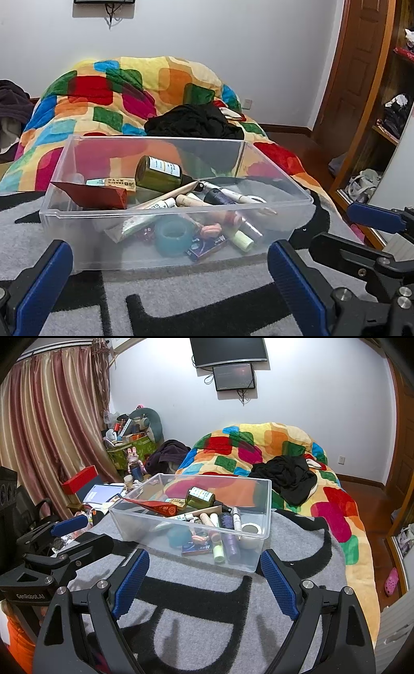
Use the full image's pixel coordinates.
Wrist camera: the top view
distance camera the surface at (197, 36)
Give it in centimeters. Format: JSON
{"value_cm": 164.0}
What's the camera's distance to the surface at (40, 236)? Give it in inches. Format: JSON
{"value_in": 7.9}
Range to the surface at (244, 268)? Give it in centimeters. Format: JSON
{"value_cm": 23.8}
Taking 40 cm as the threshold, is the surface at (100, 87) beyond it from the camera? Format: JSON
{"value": true}
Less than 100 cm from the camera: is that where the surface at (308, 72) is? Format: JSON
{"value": false}
